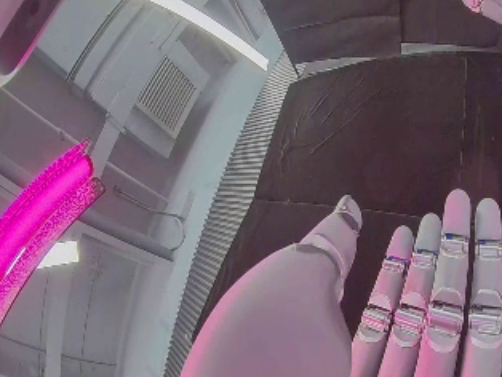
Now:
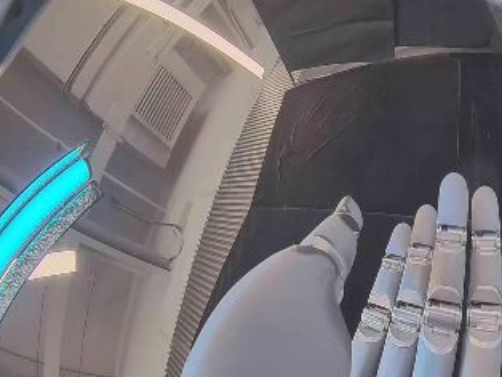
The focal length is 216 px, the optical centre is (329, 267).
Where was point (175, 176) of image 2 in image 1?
[178, 166]
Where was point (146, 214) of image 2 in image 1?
[149, 204]
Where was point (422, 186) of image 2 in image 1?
[425, 187]
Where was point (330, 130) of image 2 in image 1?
[333, 125]
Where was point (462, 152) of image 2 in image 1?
[466, 155]
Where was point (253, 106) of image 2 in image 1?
[257, 97]
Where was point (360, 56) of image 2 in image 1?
[365, 51]
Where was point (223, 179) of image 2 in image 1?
[225, 171]
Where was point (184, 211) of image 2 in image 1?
[187, 202]
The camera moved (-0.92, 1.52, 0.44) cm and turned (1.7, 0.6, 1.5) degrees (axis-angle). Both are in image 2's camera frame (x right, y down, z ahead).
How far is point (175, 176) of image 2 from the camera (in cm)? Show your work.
Same point in image 1: (178, 166)
Lens distortion: too large to triangulate
Estimated depth ≈ 196.4 cm
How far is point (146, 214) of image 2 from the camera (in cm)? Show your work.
Same point in image 1: (149, 204)
Lens distortion: too large to triangulate
Estimated depth ≈ 182.4 cm
